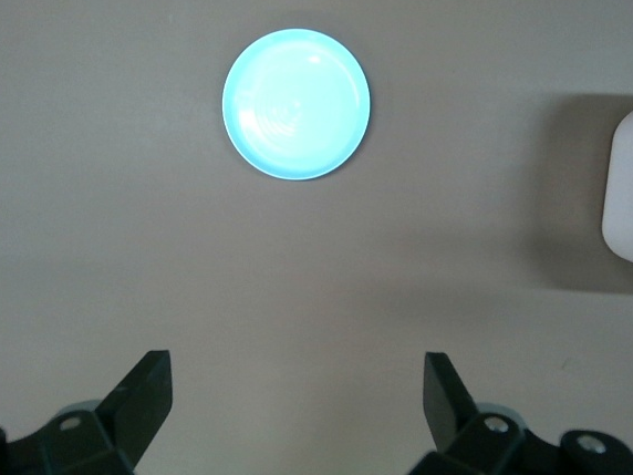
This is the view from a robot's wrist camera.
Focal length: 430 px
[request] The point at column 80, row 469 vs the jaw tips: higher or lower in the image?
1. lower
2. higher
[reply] 1
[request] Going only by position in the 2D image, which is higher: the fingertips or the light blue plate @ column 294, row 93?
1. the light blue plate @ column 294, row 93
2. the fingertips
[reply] 1
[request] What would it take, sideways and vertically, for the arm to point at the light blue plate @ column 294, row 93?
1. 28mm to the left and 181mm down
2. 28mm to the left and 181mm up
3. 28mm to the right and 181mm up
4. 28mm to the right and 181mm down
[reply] 2
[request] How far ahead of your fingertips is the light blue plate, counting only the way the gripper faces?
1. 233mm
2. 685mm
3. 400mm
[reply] 3
